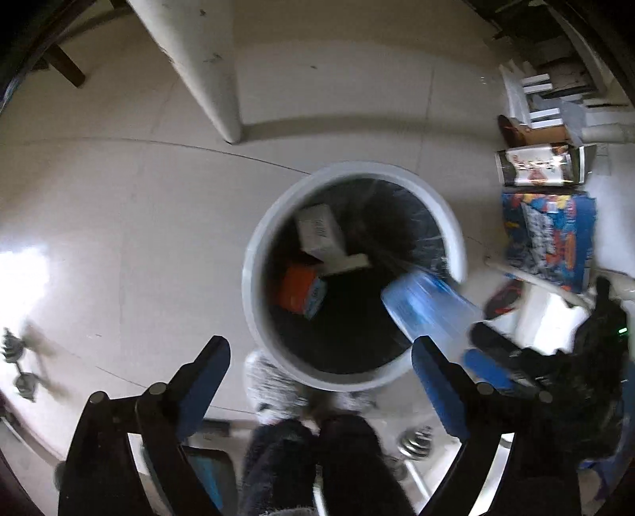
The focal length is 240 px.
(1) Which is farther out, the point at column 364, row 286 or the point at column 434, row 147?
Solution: The point at column 434, row 147 is farther.
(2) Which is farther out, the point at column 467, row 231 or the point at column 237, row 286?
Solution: The point at column 467, row 231 is farther.
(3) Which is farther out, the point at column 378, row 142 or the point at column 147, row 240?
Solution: The point at column 378, row 142 is farther.
